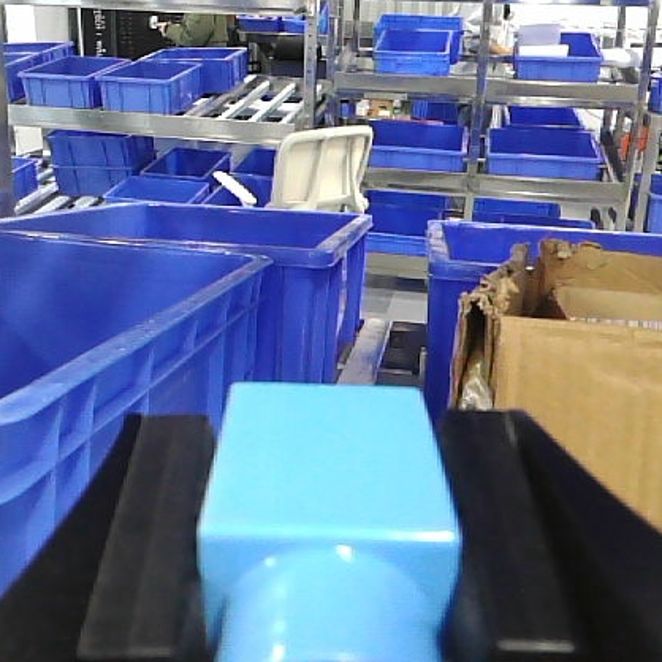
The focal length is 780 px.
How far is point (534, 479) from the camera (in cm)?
9.7
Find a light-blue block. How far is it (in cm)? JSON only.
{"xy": [330, 542], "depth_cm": 8.5}
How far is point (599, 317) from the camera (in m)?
0.59
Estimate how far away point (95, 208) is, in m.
0.98
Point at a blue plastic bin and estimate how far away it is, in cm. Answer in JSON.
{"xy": [2, 352], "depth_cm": 72.0}
